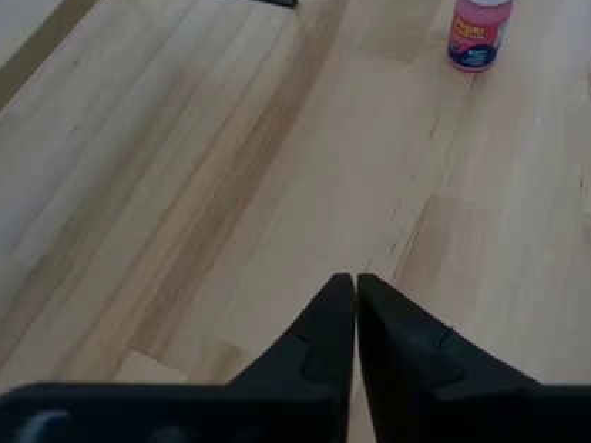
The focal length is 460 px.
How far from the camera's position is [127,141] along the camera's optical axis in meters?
0.358

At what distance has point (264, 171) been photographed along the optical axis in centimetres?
32.5

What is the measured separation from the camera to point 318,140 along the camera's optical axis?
331 millimetres

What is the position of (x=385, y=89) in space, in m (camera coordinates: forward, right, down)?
(0.343, 0.068, -0.100)

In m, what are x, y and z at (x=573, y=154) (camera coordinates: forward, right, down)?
(0.294, 0.184, -0.044)

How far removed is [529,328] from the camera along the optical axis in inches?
9.89

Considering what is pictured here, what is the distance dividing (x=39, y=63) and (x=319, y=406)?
0.221 m

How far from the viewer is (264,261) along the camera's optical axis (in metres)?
0.295

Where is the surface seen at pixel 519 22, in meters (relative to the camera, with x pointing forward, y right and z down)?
(0.353, 0.177, -0.158)

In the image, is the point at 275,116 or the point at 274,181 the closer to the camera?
the point at 274,181

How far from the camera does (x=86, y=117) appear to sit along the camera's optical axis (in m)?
0.376

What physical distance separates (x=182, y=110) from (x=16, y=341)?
0.196 metres

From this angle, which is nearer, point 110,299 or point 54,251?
point 110,299

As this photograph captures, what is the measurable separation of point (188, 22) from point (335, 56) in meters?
0.142

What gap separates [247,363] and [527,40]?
0.312 meters

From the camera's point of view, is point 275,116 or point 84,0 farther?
point 275,116

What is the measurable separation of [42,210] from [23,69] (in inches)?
6.53

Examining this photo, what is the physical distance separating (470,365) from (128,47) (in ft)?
1.376

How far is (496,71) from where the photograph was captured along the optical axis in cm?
33.4

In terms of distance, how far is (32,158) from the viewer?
1.197 ft

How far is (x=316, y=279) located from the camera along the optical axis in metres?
0.284

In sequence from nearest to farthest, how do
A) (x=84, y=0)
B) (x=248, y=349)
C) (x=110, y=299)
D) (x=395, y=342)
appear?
(x=395, y=342)
(x=84, y=0)
(x=248, y=349)
(x=110, y=299)

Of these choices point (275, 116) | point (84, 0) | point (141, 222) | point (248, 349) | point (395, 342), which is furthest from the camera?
point (275, 116)
